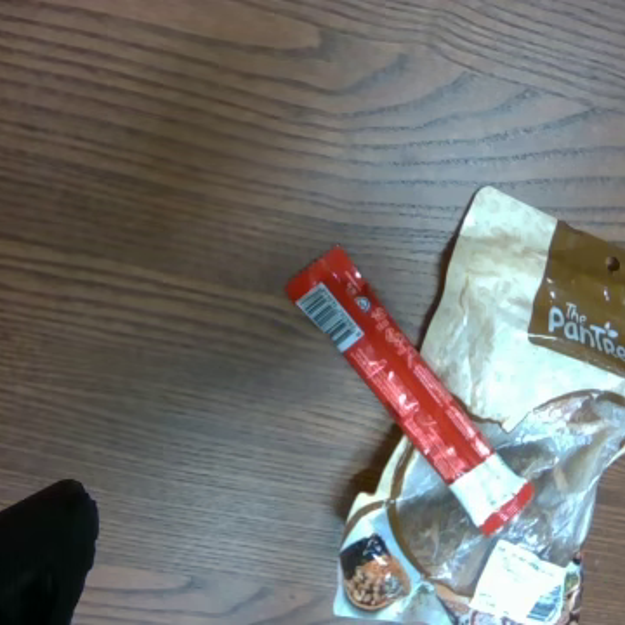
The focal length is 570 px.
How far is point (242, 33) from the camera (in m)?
0.246
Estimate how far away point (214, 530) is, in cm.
30.0
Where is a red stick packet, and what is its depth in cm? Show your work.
Position in the image: (328, 292)
Edges: (310, 266), (514, 515)
Span in the image = sqrt((514 - 310)**2 + (515 - 266)**2) = 322 px
Real span ~ 15.8 cm
Depth = focal length * real span / span in the image = 570 * 15.8 / 322 = 28.0 cm
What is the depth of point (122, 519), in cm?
29.3
